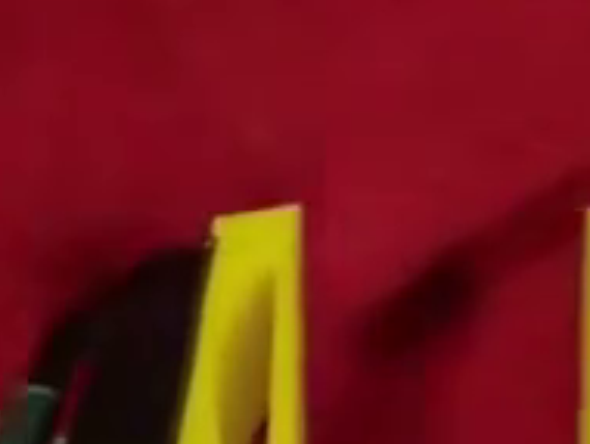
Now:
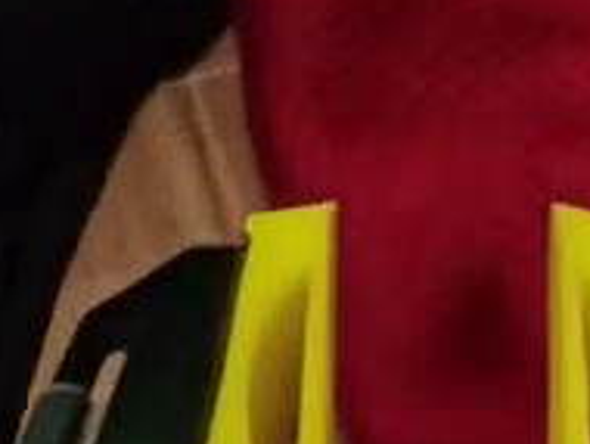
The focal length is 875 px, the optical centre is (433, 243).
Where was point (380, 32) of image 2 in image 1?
out of view
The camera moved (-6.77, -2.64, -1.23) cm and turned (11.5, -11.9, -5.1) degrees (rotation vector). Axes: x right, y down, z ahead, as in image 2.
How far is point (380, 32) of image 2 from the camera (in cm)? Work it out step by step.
Match in image 1: out of view, so can't triangulate
Estimated depth: about 25.2 cm
